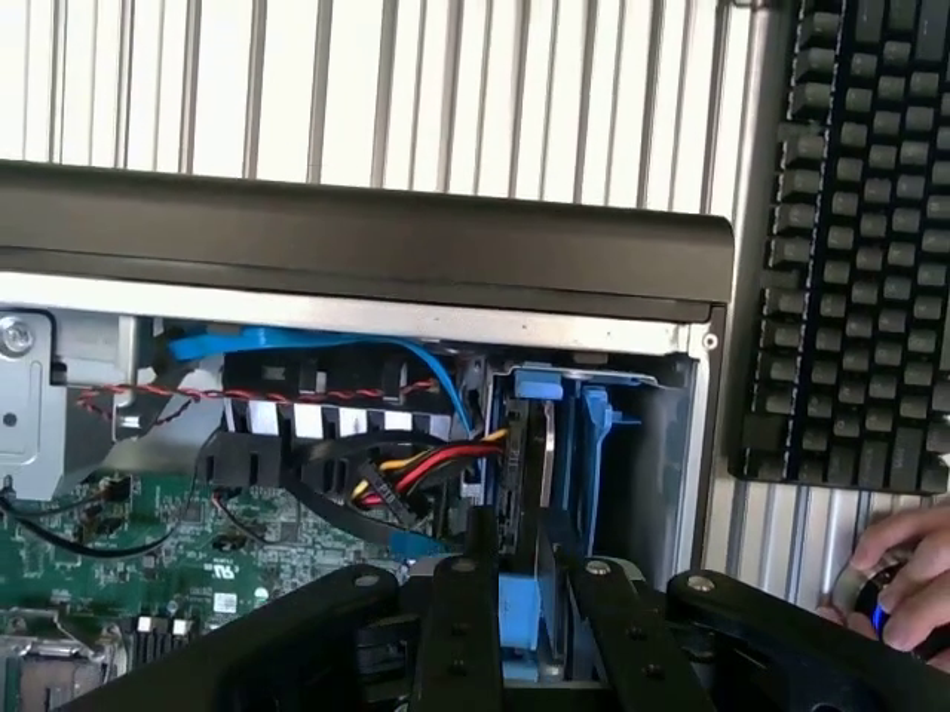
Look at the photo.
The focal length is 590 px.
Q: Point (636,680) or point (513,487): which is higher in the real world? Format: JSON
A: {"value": "point (636,680)"}
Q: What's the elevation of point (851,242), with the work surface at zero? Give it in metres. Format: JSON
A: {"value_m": 0.042}
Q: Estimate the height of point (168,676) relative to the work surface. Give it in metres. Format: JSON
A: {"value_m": 0.293}
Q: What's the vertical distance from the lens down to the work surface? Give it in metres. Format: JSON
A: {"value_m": 0.367}
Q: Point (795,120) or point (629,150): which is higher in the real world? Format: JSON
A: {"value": "point (795,120)"}
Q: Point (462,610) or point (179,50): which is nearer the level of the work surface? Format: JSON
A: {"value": "point (179,50)"}
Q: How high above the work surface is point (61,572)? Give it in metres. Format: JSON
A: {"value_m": 0.016}
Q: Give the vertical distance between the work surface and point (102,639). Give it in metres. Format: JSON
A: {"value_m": 0.018}
